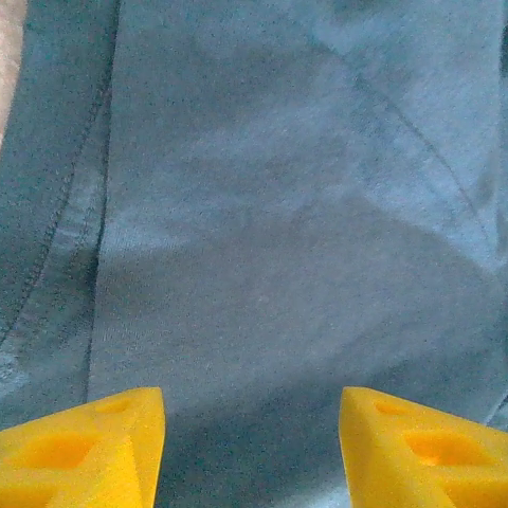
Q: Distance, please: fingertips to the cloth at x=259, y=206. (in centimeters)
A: 5.7cm.
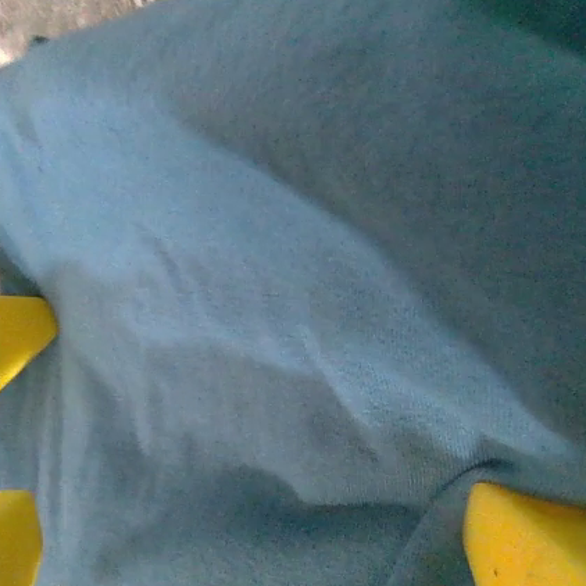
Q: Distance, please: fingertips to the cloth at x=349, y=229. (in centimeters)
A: 5.3cm.
